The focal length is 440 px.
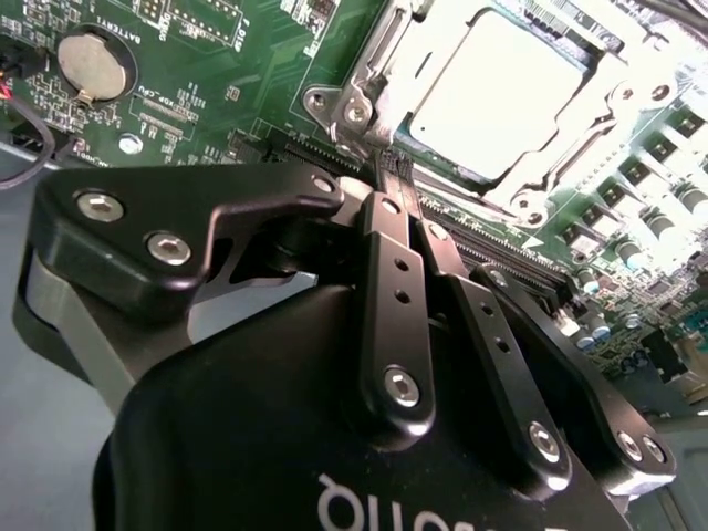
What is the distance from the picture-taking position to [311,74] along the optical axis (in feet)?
0.455

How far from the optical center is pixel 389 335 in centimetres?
7.8

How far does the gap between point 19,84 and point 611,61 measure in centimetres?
18.6

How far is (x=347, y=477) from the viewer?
0.199 feet

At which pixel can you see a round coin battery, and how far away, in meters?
[92, 62], 0.132 meters

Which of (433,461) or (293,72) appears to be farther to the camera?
(293,72)

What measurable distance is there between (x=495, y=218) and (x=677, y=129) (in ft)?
0.214

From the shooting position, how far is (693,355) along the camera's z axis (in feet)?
0.677

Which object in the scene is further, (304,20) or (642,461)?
(304,20)

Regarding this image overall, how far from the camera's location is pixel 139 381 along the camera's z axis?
62mm

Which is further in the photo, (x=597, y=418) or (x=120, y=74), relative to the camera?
(x=120, y=74)

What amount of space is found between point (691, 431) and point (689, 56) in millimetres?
147

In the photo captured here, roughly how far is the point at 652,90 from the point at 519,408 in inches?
4.67

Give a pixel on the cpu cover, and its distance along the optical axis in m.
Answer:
[559,149], 0.146 m

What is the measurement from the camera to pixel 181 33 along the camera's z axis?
5.19 inches

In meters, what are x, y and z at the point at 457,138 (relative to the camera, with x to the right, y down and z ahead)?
(0.034, -0.041, 0.142)

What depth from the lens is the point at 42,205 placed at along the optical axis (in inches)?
2.73

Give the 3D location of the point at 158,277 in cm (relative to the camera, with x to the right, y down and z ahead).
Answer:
(-3.0, 0.2, 6.9)

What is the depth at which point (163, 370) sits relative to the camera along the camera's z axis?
63 mm
